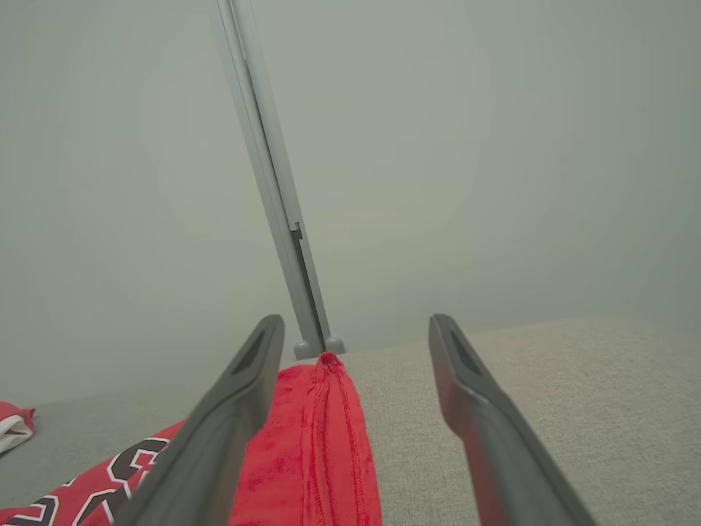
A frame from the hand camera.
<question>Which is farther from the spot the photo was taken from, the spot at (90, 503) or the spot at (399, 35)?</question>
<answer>spot at (399, 35)</answer>
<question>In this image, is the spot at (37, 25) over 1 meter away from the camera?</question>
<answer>no</answer>
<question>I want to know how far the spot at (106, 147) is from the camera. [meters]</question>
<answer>0.684</answer>
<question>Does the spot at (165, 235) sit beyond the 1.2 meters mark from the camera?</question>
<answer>no</answer>
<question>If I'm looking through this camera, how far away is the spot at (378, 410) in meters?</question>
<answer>0.323</answer>
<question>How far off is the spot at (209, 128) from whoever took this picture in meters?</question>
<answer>0.671</answer>
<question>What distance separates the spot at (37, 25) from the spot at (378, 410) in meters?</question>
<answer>0.848</answer>
